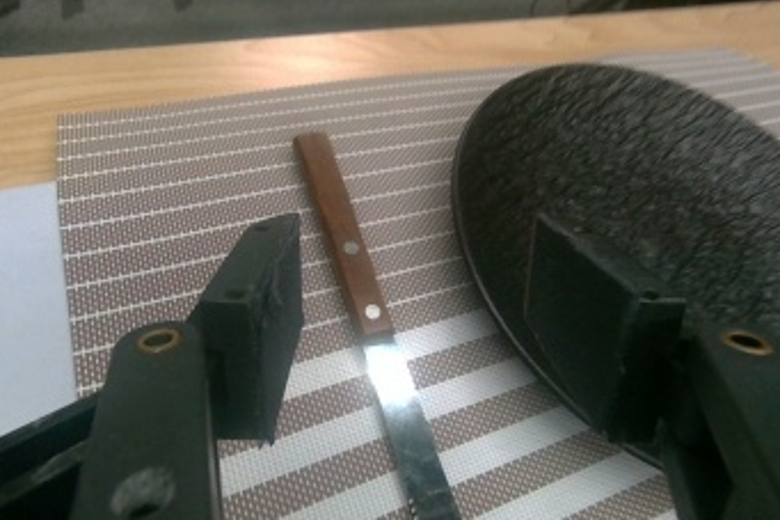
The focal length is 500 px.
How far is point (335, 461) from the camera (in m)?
0.167
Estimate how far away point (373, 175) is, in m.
0.234
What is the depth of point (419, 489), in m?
0.166
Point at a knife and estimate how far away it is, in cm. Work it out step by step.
Pixel: (408, 429)
Edges: (357, 333), (392, 321)
Apparent size = √((392 − 357)² + (333 − 321)²) = 37 px
True size ≈ 1.4 cm
Depth = focal length × true size ÷ apparent size = 500 × 1.4 ÷ 37 = 18.9 cm
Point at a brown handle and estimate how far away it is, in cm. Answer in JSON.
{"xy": [314, 147], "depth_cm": 22.2}
